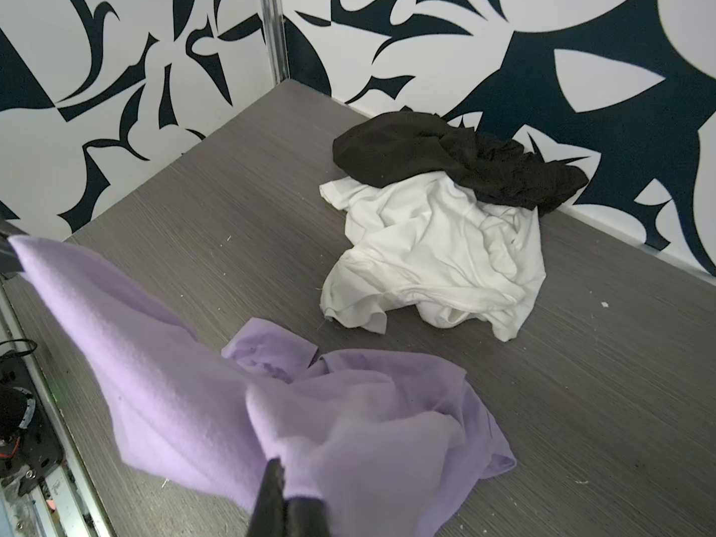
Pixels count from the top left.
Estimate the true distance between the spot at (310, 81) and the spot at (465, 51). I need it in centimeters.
about 37.0 cm
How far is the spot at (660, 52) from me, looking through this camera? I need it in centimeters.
about 46.0 cm
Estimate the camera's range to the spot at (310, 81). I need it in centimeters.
about 80.1 cm
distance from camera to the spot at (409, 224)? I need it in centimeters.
about 46.2 cm
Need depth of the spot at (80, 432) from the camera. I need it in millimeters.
about 368 mm
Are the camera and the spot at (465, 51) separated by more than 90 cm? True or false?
false
